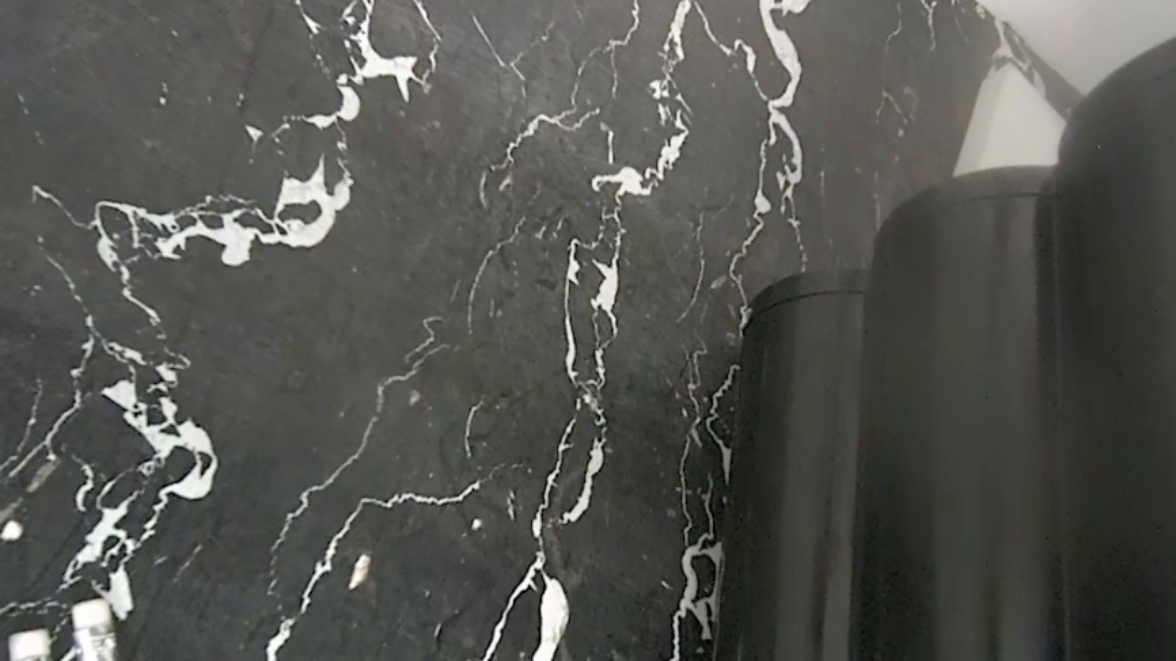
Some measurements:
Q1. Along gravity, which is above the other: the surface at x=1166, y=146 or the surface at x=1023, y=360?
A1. The surface at x=1166, y=146.

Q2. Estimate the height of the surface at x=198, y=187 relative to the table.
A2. 0 mm.

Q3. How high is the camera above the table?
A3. 234 mm.

